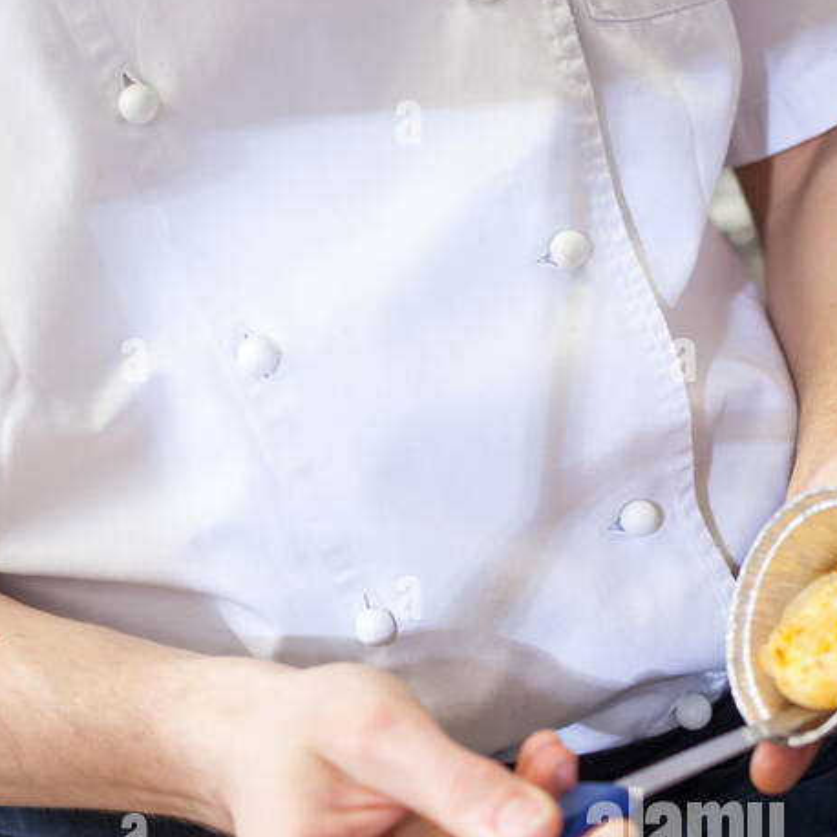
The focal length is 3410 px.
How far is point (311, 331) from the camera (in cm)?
106.6
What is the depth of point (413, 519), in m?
1.090
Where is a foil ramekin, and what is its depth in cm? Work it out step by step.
Position in the image: (781, 585)
Opposite edges: (806, 492), (825, 735)
Size in the image = √((825 − 806)² + (735 − 492)²) = 244 px
True size ≈ 7.4 cm
Depth = focal length × true size ÷ size in the image = 3410 × 7.4 ÷ 244 = 103.4 cm
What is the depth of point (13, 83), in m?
1.018
